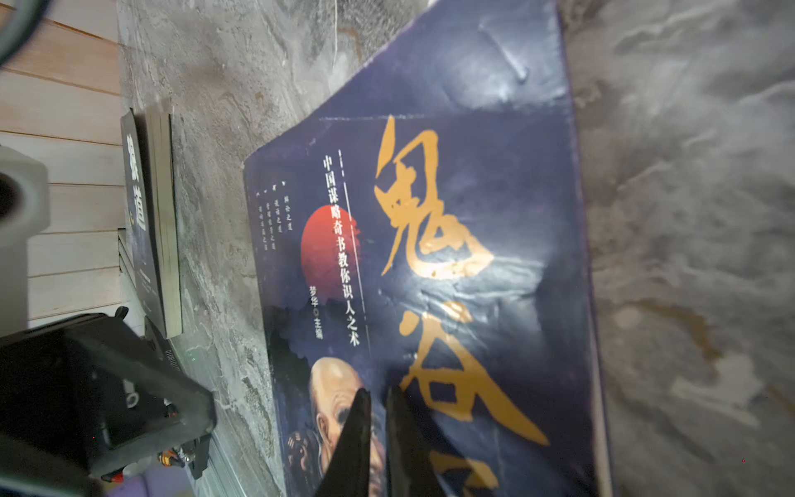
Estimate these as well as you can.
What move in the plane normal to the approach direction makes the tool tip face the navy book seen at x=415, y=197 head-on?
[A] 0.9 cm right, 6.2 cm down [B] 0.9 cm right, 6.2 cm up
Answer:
B
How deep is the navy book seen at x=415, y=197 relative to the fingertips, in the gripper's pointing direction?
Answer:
2.0 cm.
